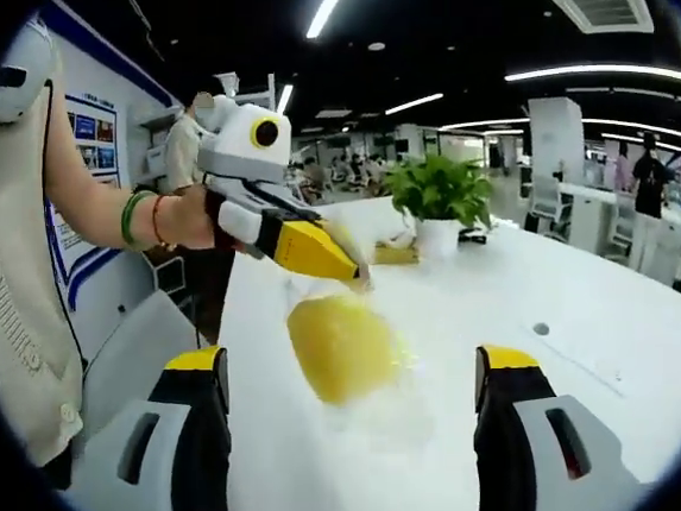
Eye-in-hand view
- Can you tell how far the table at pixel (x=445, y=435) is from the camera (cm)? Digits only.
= 24.0
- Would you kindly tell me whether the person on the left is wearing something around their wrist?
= Yes, the person on the left is wearing bracelets around their wrist.
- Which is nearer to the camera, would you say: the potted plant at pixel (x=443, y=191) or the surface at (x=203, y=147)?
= surface at (x=203, y=147)
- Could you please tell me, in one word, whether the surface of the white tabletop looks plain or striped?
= Plain
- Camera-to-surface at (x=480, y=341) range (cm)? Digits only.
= 39.0
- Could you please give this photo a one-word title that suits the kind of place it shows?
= Office
